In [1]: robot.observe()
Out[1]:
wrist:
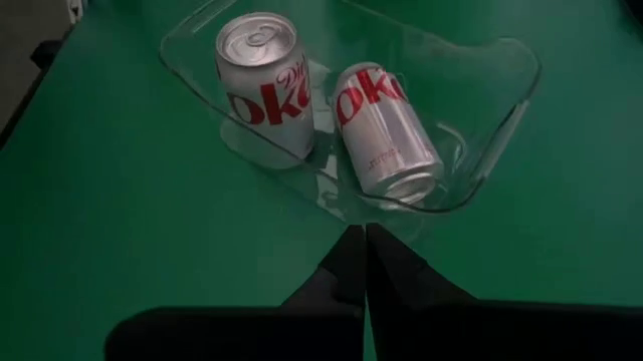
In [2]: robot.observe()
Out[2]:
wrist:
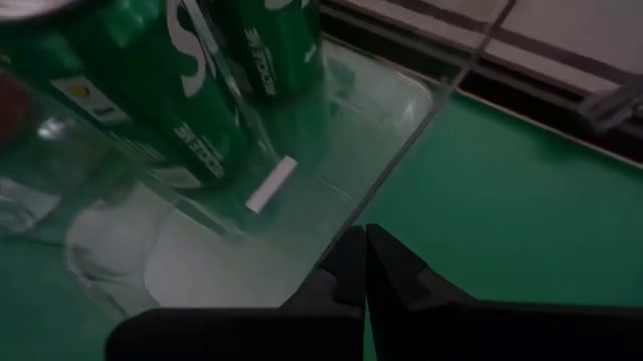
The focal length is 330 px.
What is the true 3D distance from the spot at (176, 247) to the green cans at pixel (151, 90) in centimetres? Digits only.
11.0
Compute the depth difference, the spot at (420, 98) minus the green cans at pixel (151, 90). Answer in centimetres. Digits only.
10.5
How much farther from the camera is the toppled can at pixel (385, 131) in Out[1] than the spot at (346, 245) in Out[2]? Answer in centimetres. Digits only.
16.4
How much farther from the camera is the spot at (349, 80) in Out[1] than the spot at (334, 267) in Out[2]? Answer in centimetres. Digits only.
20.8
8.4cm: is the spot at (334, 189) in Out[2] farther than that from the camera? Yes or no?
Yes
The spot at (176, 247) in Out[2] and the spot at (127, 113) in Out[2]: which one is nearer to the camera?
spot at (127, 113) in Out[2]
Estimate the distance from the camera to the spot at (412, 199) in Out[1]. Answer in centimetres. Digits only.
27.0
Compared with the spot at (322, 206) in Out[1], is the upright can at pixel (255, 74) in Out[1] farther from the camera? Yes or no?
No
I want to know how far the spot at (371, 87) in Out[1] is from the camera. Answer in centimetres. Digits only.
27.1
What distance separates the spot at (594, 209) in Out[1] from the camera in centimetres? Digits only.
29.0
